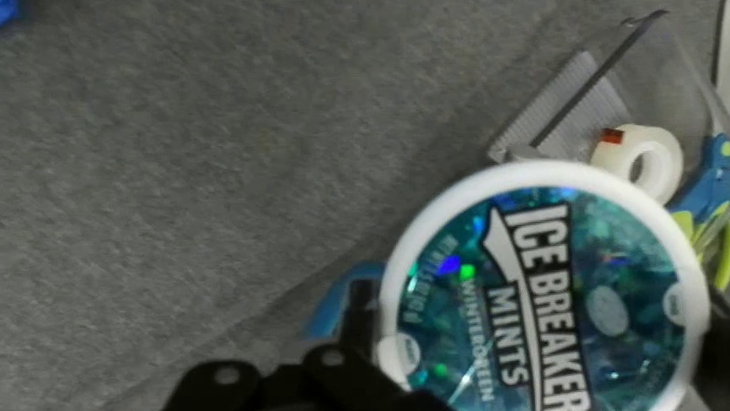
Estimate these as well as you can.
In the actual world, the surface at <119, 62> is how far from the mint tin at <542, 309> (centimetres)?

22.6 centimetres.

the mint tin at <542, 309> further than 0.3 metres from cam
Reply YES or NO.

NO.

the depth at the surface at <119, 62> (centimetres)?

28.7 centimetres.

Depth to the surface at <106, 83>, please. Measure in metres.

0.288 metres.

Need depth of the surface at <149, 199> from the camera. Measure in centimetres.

30.3 centimetres.

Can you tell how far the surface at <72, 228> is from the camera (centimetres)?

29.7 centimetres.

